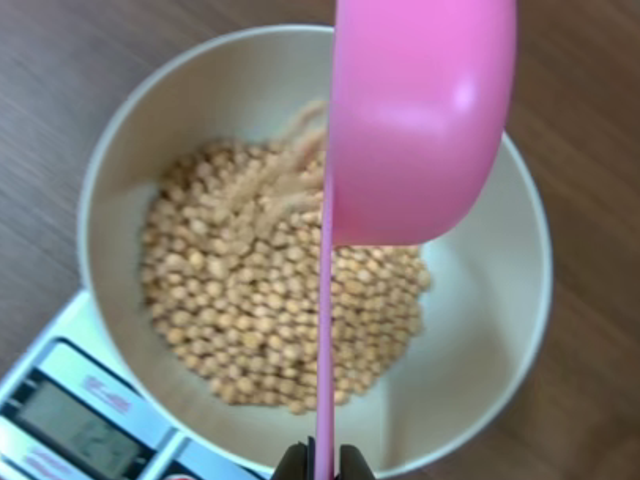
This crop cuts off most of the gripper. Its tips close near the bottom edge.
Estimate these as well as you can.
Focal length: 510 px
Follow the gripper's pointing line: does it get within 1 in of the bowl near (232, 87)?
nope
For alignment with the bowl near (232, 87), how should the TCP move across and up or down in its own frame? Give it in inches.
Move 1.5 in to the left and 2.3 in up.
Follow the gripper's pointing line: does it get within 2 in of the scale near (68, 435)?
nope
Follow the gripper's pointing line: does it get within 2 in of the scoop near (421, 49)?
nope
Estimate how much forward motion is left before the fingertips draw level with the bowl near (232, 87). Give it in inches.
Roughly 5.9 in ahead of the tips.
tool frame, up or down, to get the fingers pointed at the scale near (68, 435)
Shift down.
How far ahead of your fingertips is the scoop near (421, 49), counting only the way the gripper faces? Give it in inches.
Estimated 1.2 in.
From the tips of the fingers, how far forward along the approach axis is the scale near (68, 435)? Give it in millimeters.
Approximately 102 mm.
